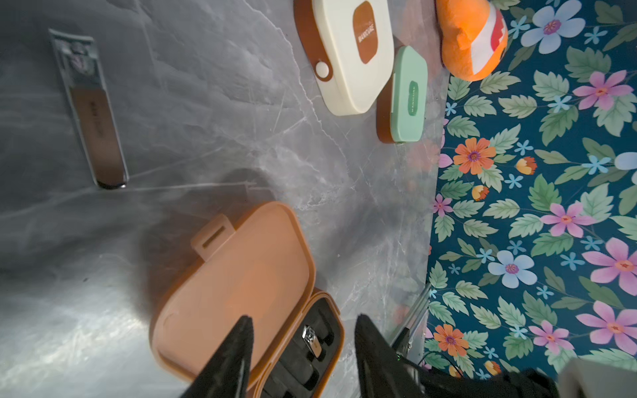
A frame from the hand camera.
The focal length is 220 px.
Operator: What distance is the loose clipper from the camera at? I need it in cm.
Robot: From the viewpoint of this photo, the loose clipper is 9.0 cm away.
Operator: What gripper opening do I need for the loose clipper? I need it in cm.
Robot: The loose clipper is roughly 1.5 cm across.
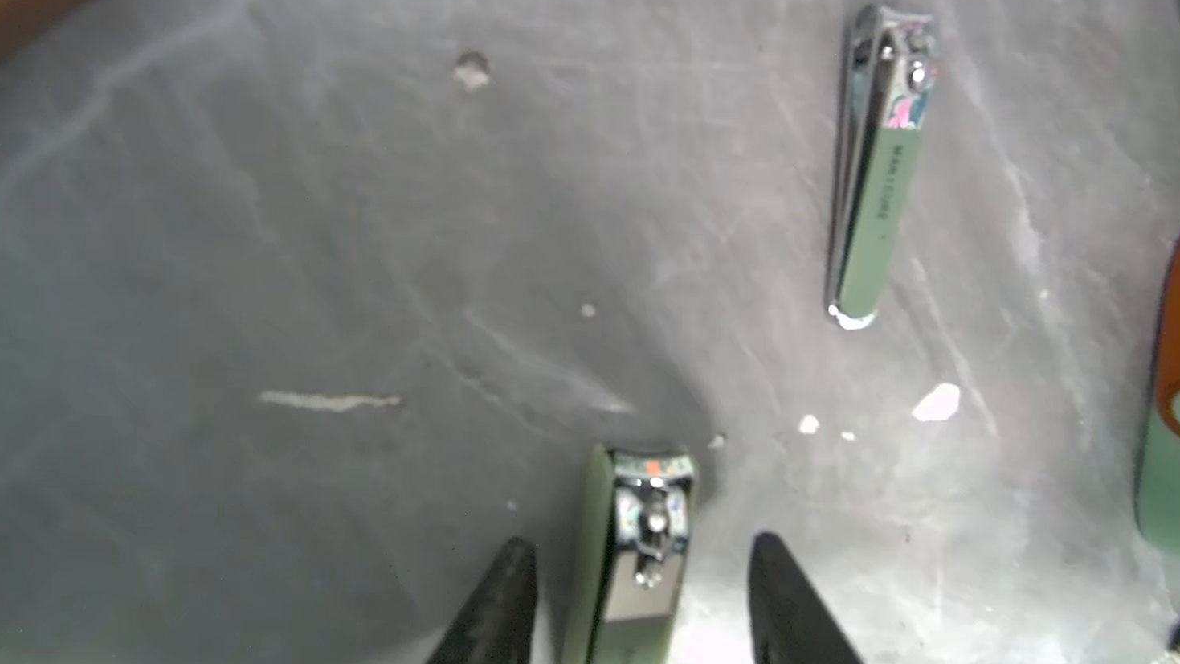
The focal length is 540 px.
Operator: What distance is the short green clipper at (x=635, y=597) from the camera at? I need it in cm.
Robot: From the viewpoint of this photo, the short green clipper at (x=635, y=597) is 9.3 cm away.
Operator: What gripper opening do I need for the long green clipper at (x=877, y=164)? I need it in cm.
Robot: The long green clipper at (x=877, y=164) is roughly 1.7 cm across.
